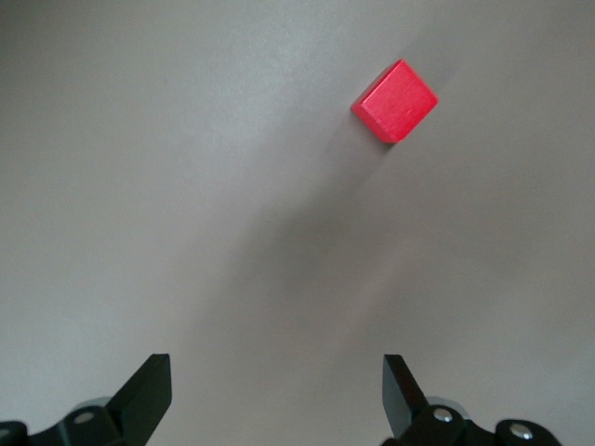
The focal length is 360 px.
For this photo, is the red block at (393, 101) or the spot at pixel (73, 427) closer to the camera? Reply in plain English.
The nearer one is the spot at pixel (73, 427).
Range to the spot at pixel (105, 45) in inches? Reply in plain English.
12.5 inches or so.
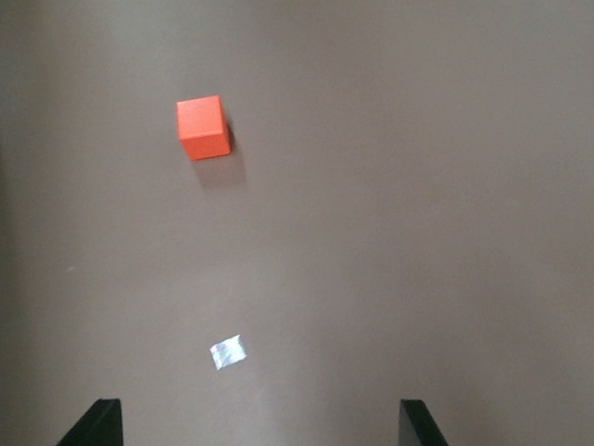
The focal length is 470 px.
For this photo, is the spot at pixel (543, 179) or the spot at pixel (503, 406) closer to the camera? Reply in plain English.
The nearer one is the spot at pixel (503, 406).
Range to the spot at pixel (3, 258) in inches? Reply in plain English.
20.5 inches or so.
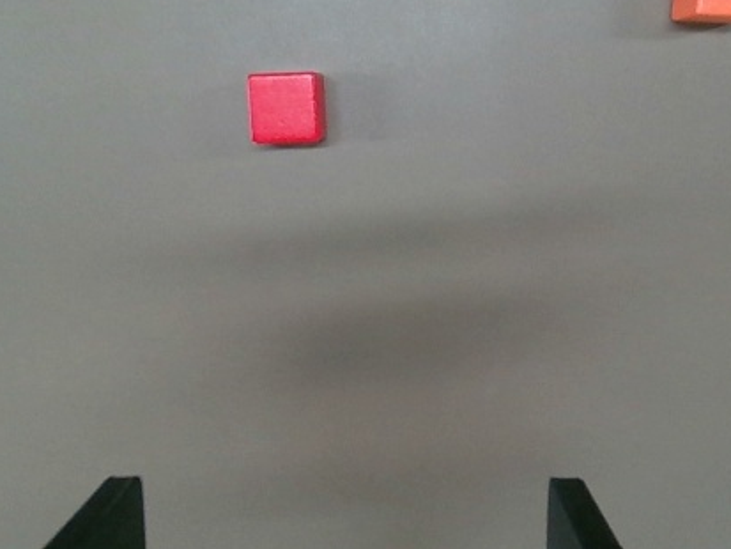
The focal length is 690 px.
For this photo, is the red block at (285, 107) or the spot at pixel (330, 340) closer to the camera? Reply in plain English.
The nearer one is the red block at (285, 107).
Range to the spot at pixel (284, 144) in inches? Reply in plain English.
21.3 inches or so.
